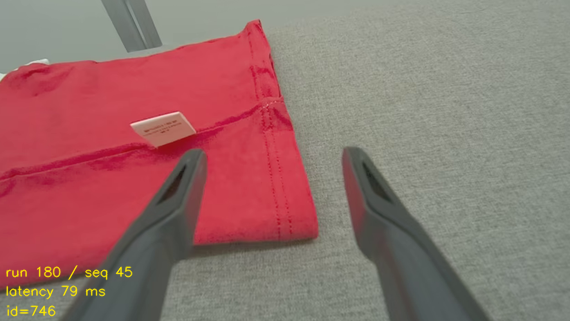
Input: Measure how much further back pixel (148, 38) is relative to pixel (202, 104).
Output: Pixel (148, 38) is farther by 410 millimetres.
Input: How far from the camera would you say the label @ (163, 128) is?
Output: 188 millimetres or so.
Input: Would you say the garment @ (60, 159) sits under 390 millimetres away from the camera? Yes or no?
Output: yes
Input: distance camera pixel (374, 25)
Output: 318 millimetres, roughly.
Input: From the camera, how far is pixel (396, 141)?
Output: The camera is 203 millimetres from pixel (396, 141).
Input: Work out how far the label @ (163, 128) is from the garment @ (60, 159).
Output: Estimated: 81 millimetres.
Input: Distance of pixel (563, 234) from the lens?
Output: I'd estimate 156 millimetres.
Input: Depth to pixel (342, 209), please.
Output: Roughly 176 millimetres from the viewpoint.
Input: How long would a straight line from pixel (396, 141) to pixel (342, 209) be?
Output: I'd say 57 millimetres.
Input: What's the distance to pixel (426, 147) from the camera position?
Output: Approximately 197 millimetres.
